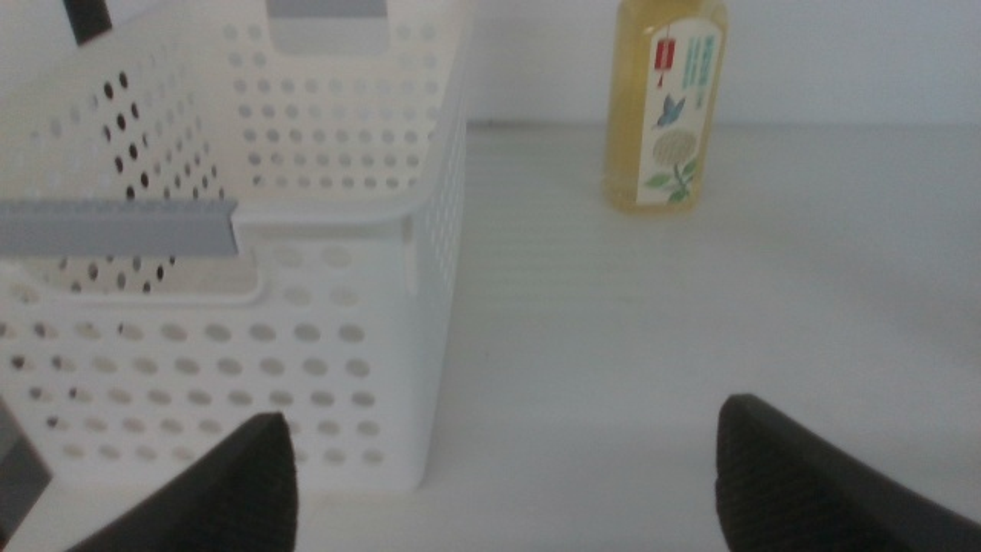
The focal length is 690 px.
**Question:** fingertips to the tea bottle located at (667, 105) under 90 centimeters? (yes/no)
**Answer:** yes

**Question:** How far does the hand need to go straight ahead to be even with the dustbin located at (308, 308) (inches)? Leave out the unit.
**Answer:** 3.9

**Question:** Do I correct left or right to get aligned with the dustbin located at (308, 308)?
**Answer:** left

